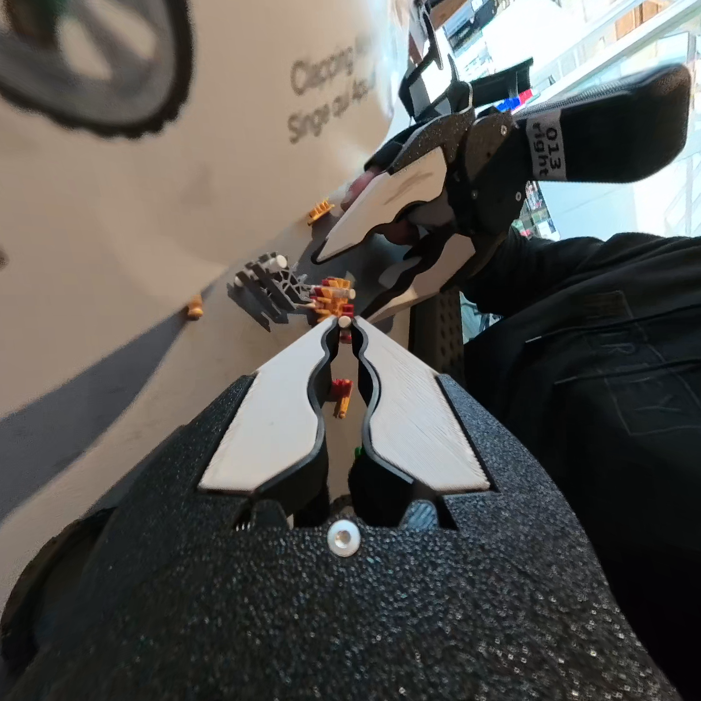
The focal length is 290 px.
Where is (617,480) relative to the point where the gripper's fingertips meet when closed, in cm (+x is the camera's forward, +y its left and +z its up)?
(7.8, -20.9, -11.7)

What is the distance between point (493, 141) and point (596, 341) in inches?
8.56

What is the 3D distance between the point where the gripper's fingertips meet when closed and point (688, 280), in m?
0.341

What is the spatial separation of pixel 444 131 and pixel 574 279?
283mm

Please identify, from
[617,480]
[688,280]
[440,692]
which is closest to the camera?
[440,692]

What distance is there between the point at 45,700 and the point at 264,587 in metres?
0.028

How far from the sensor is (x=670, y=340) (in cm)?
25.9

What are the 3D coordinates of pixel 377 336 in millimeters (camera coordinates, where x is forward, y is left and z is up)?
(116, -11, 6)

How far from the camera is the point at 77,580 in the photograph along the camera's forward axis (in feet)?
0.274

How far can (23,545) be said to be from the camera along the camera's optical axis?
79mm

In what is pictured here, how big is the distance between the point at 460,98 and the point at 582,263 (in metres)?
1.693

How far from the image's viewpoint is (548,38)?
3869mm

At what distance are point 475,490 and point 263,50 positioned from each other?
0.312ft

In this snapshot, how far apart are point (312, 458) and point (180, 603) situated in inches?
1.28

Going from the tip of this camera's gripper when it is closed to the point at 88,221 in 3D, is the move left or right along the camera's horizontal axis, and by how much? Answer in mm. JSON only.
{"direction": "left", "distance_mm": 40}

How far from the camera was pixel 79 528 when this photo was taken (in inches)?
3.29

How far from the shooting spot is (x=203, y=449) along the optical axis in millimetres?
71

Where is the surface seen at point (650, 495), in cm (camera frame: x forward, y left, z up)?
(21.7, -22.2, -10.7)

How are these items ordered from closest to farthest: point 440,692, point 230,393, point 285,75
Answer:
point 440,692
point 285,75
point 230,393

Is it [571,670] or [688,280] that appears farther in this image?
[688,280]

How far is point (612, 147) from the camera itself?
0.145 metres

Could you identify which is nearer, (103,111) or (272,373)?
(103,111)

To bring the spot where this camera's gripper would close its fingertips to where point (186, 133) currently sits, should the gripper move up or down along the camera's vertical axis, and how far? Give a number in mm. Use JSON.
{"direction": "up", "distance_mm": 21}

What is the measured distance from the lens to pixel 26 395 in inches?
3.20

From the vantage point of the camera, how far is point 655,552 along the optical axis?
0.673ft

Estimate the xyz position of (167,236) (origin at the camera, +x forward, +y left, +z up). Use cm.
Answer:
(5.7, 3.6, 2.2)

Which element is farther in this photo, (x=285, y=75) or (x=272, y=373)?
(x=272, y=373)
